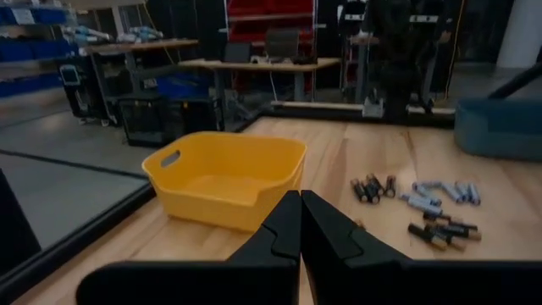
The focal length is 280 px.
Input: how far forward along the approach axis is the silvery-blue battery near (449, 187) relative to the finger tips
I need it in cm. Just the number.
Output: 26.8
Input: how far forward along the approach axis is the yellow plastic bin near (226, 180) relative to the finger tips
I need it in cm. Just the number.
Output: 31.6
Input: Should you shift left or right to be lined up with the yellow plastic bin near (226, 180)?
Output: left
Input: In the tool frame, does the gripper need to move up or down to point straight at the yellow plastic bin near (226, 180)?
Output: down
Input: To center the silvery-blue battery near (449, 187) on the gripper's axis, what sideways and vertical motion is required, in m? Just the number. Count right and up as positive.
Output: 0.251, -0.128
